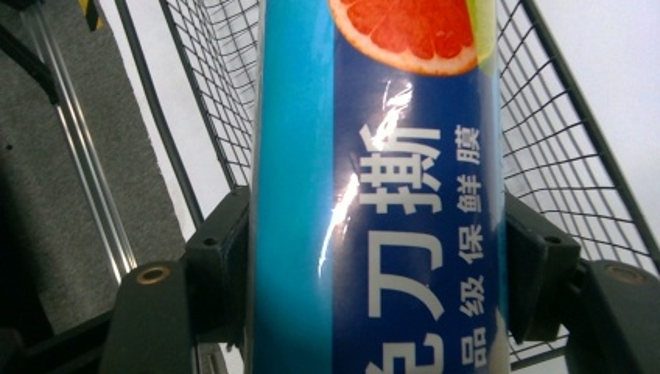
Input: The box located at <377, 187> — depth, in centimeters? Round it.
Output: roughly 5 cm
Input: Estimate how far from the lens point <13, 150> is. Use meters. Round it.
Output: roughly 1.19 m
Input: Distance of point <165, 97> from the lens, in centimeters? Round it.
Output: roughly 26 cm
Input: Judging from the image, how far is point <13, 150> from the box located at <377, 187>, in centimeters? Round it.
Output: roughly 160 cm
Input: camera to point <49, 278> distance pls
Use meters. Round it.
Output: roughly 1.14 m
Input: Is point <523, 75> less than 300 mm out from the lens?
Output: yes
